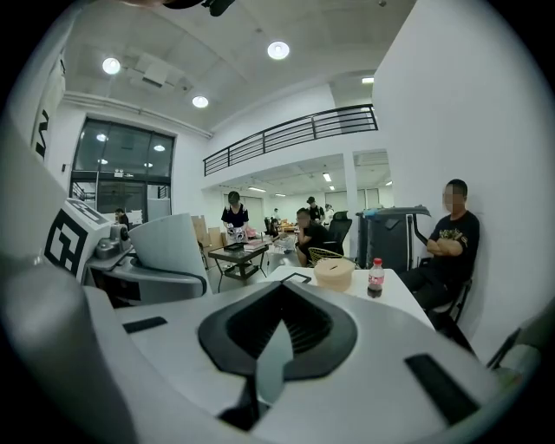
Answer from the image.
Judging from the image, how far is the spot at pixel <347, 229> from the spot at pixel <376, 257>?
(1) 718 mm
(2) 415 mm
1

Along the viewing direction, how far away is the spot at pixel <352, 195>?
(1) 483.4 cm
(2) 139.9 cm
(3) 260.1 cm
3

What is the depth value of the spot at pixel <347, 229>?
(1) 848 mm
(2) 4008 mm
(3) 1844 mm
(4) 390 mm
3

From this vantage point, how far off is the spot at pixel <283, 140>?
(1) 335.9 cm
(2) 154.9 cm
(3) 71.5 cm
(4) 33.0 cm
1

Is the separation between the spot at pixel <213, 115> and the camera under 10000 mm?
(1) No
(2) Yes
2

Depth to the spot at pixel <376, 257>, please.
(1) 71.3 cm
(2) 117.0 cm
2

